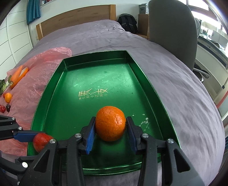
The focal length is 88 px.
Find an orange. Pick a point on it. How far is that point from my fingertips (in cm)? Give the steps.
Where the fingertips would meet: at (112, 120), depth ≈ 12.9 cm
Orange: at (110, 123), depth ≈ 9.3 cm
Ahead = object depth − fingertip depth = 9.3 − 12.9 = -3.6 cm
Right of the fingertips ≈ -0.2 cm
Down from the fingertips ≈ -0.7 cm
Total distance = √(ahead² + right² + down²) = √((-3.6)² + (-0.2)² + (-0.7)²) = 3.7 cm
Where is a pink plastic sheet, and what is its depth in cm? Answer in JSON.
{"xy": [37, 74], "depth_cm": 23.7}
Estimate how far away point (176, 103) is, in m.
0.142
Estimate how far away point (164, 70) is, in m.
0.214
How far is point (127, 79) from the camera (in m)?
0.203
